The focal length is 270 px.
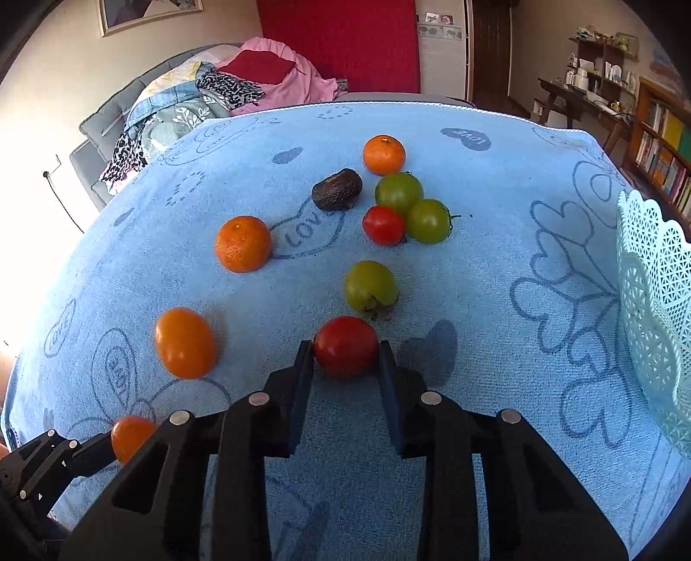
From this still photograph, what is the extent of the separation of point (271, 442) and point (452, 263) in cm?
14.4

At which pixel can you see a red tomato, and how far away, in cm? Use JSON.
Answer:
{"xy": [345, 352], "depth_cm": 11.4}

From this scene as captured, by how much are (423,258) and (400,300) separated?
3.5cm

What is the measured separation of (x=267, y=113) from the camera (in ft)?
1.324

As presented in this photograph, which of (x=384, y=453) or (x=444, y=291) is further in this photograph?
(x=444, y=291)

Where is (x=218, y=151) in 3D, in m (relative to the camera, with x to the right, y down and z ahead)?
(-0.175, -0.187, 0.314)

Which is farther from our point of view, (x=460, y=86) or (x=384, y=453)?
(x=460, y=86)

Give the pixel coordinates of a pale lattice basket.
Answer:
(651, 302)

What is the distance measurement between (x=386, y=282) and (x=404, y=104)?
15.58 inches

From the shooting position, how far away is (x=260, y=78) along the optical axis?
122.0 centimetres

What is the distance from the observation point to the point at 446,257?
16.3 centimetres

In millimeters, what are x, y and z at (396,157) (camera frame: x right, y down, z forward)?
(47, -109, 208)

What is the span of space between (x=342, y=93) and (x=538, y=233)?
2.257 metres

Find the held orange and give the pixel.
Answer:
(129,436)

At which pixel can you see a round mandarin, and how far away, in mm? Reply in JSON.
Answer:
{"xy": [243, 243], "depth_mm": 157}

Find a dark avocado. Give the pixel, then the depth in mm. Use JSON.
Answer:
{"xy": [337, 190], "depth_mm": 183}

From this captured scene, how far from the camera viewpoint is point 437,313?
14.1 centimetres

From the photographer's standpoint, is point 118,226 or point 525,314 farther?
point 118,226

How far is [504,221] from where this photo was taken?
175 millimetres

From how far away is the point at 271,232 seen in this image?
0.198 meters

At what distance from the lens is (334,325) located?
120 mm

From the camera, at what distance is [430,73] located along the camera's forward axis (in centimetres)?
221.4

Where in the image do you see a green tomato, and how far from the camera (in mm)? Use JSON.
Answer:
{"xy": [371, 285], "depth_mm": 132}
